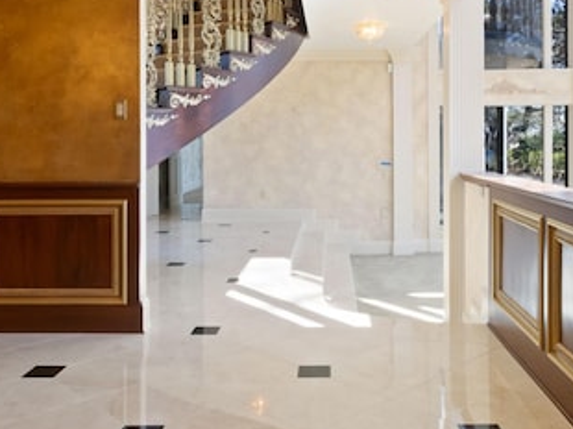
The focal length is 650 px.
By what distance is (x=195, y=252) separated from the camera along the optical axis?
23.6 feet

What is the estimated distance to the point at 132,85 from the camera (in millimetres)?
4182

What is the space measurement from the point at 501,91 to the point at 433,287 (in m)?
3.56

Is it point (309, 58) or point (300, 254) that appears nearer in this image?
point (300, 254)

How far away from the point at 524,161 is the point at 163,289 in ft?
21.6

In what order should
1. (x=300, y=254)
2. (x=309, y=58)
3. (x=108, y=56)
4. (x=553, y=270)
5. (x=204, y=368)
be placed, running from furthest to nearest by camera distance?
(x=309, y=58) > (x=300, y=254) > (x=108, y=56) > (x=204, y=368) > (x=553, y=270)

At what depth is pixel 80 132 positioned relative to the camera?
4.23m

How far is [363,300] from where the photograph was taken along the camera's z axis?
7.23 m

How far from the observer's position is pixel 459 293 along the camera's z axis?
440cm

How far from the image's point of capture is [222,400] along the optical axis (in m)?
2.99

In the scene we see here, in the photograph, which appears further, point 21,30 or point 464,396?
point 21,30

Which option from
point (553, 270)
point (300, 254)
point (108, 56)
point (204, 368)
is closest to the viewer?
point (553, 270)

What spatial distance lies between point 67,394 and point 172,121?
260cm

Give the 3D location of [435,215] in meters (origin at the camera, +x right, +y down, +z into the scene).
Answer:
(2.31, 0.01, 9.87)

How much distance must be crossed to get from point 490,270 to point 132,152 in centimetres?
237

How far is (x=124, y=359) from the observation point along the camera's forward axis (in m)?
3.68

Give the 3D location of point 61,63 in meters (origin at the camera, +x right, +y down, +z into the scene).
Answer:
(-1.38, -0.95, 4.20)

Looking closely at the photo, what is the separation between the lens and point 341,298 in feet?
17.5

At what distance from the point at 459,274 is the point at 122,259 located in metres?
2.22

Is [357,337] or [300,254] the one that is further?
[300,254]

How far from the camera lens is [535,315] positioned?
3.13 metres

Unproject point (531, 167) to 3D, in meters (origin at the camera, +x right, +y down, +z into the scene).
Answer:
(3.83, -0.73, 9.76)

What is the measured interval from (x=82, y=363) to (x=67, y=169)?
127 cm
